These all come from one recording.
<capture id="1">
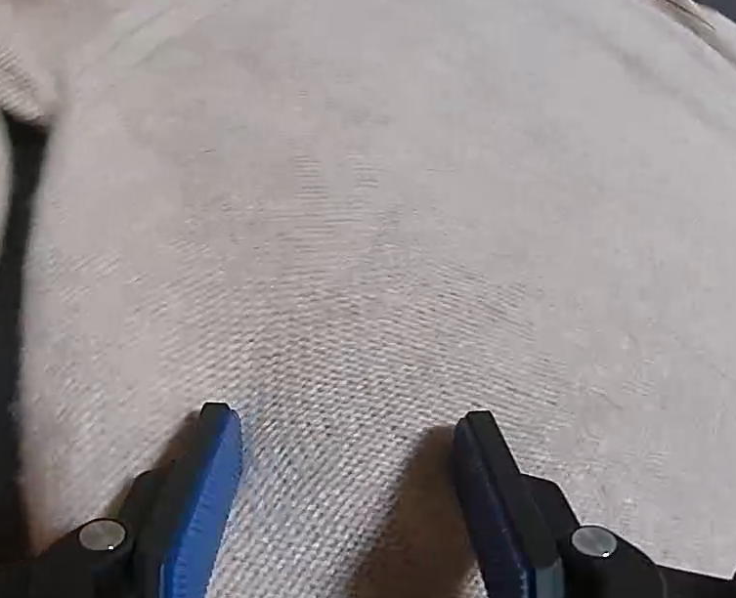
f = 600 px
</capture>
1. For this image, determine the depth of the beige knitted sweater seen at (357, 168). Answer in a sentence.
Relative to the camera, the beige knitted sweater seen at (357, 168) sits at a depth of 0.165m.
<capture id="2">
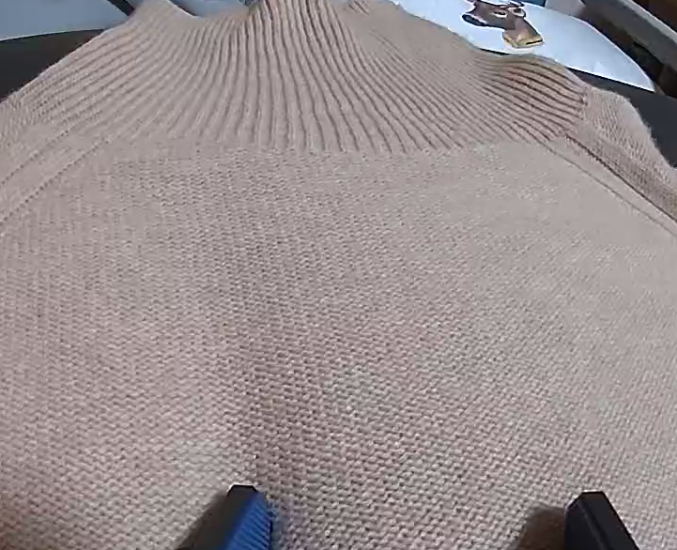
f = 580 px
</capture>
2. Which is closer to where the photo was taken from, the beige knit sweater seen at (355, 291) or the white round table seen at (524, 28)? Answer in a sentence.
Of the beige knit sweater seen at (355, 291) and the white round table seen at (524, 28), the one in front from the camera's view is the beige knit sweater.
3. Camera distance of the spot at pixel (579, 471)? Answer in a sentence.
From the viewpoint of this photo, the spot at pixel (579, 471) is 0.122m away.
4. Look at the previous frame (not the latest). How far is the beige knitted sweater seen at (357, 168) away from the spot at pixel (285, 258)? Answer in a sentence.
As the crow flies, the beige knitted sweater seen at (357, 168) to the spot at pixel (285, 258) is 0.039m.
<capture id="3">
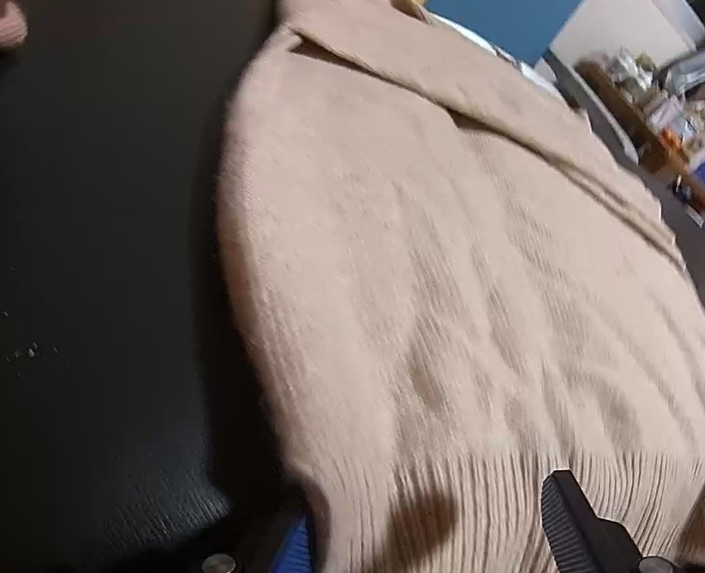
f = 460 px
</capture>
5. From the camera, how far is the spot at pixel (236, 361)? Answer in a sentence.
In camera coordinates, the spot at pixel (236, 361) has a depth of 0.135m.
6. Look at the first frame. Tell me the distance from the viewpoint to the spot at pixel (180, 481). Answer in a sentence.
The camera sees the spot at pixel (180, 481) at a depth of 0.089m.
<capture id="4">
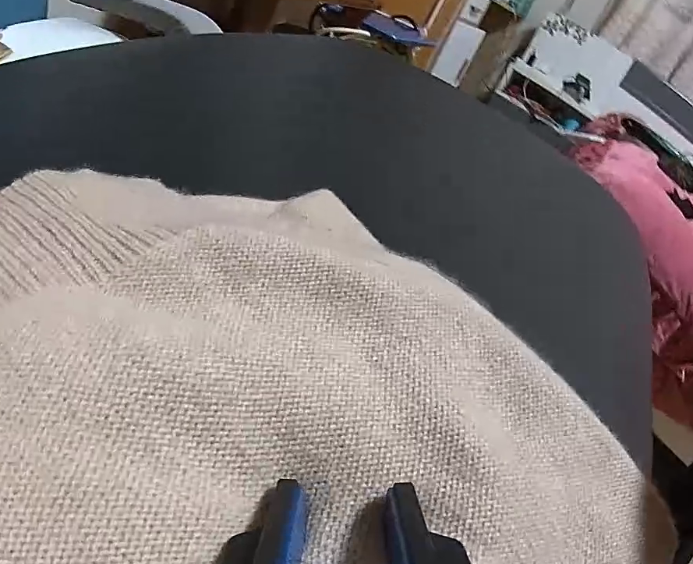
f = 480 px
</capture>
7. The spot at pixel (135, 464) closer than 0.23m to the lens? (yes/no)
yes
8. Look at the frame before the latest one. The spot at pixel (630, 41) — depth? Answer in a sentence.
Seen from the camera, the spot at pixel (630, 41) lies at a depth of 1.251m.
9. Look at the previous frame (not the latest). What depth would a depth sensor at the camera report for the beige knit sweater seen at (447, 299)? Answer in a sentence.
Seen from the camera, the beige knit sweater seen at (447, 299) lies at a depth of 0.162m.
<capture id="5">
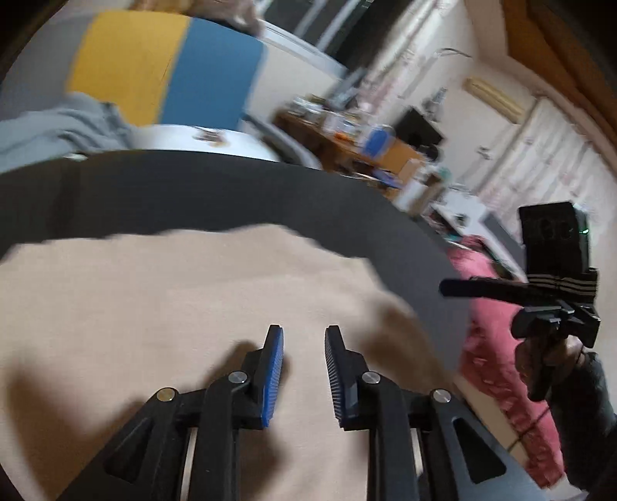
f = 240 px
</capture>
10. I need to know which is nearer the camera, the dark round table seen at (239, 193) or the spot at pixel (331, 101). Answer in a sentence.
From the camera's viewpoint, the closer of the dark round table seen at (239, 193) and the spot at pixel (331, 101) is the dark round table seen at (239, 193).
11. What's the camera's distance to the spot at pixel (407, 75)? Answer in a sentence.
The depth at the spot at pixel (407, 75) is 1.141m.
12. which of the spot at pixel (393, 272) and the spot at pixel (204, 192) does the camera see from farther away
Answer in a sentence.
Given the spot at pixel (393, 272) and the spot at pixel (204, 192), the farther one from the lens is the spot at pixel (393, 272).
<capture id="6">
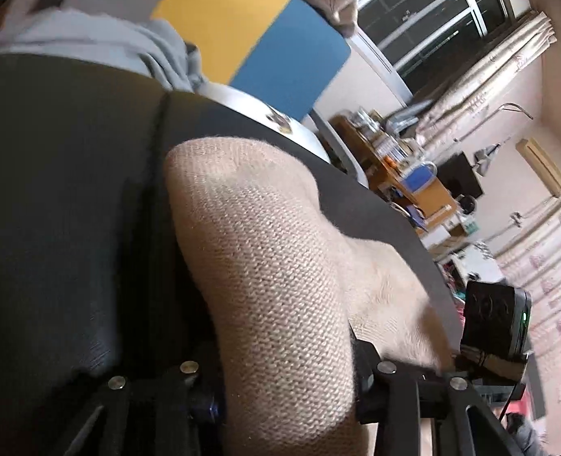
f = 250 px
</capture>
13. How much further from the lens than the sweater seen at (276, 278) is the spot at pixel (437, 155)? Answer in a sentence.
The camera's distance to the spot at pixel (437, 155) is greater than its distance to the sweater seen at (276, 278) by 1.489m.
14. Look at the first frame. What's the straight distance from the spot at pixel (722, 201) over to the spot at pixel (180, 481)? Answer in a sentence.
The Euclidean distance from the spot at pixel (722, 201) to the spot at pixel (180, 481) measures 0.212m.
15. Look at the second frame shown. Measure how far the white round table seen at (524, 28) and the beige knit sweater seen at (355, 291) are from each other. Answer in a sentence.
The beige knit sweater seen at (355, 291) lies at a distance from the white round table seen at (524, 28) of about 0.612m.
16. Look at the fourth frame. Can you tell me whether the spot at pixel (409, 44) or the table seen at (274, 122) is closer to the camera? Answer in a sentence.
Between the spot at pixel (409, 44) and the table seen at (274, 122), the lens is nearest to the table seen at (274, 122).
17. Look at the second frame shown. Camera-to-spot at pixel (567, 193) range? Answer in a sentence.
From the look of it, the spot at pixel (567, 193) is 0.213m from the camera.
